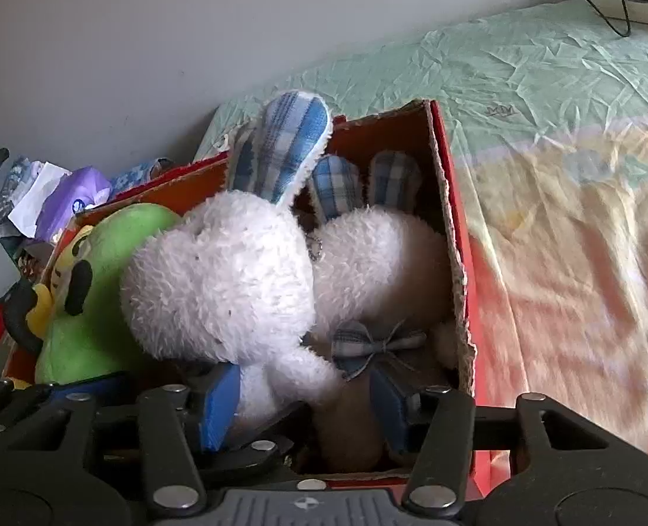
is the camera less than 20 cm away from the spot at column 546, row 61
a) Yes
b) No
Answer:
b)
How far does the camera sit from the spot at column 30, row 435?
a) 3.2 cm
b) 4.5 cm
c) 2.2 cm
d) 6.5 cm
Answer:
d)
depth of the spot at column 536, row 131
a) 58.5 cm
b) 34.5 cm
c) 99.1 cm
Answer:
b)
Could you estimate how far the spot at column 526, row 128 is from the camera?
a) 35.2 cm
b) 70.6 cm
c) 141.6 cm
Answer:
a)
